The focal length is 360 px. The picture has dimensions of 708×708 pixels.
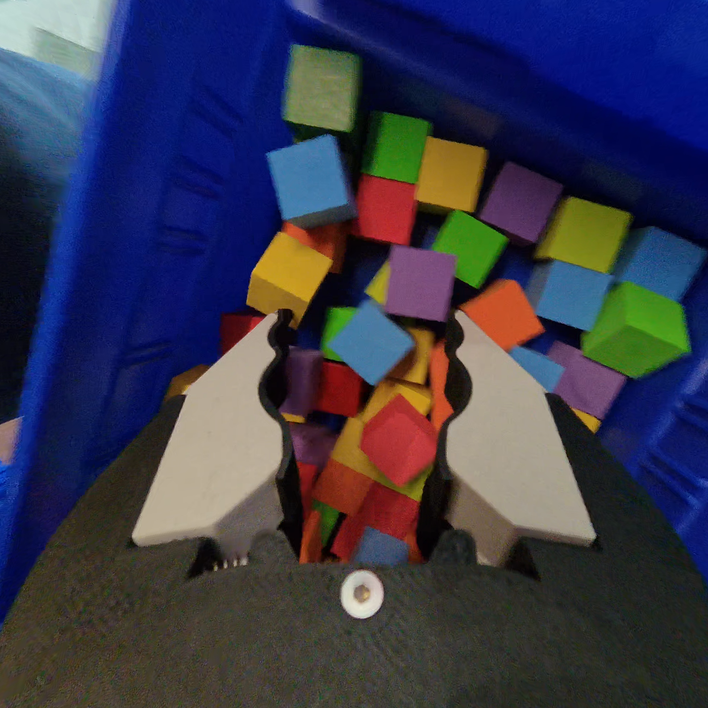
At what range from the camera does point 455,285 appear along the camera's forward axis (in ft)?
0.569

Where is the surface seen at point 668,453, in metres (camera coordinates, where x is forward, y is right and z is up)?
(0.131, 0.118, -0.037)

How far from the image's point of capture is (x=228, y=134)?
5.01 inches

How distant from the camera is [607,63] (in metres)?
0.097

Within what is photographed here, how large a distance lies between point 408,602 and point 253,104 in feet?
0.510

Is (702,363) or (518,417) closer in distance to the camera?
(518,417)

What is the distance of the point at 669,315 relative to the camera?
0.138 meters

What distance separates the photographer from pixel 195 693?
0.042 m

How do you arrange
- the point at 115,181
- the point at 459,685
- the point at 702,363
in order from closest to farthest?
the point at 459,685 → the point at 115,181 → the point at 702,363

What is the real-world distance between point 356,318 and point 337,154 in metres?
0.061

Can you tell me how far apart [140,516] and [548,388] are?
0.153 m

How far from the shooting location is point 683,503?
0.121 m

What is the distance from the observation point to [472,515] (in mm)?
69

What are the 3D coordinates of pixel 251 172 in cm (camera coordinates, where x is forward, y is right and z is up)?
(14.6, -4.2, 7.4)

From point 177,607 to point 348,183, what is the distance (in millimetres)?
132

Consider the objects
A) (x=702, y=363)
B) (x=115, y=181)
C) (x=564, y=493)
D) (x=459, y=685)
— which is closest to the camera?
(x=459, y=685)

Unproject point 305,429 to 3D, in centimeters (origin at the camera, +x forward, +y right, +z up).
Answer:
(19.2, -2.5, -3.9)

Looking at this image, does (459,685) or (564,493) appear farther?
(564,493)

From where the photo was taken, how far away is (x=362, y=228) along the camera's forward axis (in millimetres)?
157

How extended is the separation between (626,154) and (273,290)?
13.6cm

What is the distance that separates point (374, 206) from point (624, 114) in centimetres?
9.2

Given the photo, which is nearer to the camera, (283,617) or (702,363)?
(283,617)

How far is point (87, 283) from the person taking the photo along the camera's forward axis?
107 mm
